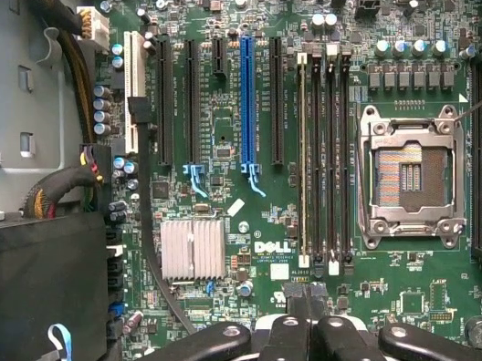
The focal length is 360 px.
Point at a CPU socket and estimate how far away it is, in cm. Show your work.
Pixel: (409, 162)
Edge pixels: (410, 119), (411, 236)
Size in pixels = √((411 - 410)² + (236 - 119)²) = 117 px
Actual size ≈ 8.4 cm
Distance from the camera = focal length × actual size / size in pixels = 360 × 8.4 / 117 = 25.8 cm
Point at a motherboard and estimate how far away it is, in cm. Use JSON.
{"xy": [320, 157], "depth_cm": 25.9}
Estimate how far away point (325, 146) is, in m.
0.260
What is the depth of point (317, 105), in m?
0.258
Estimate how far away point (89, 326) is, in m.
0.224
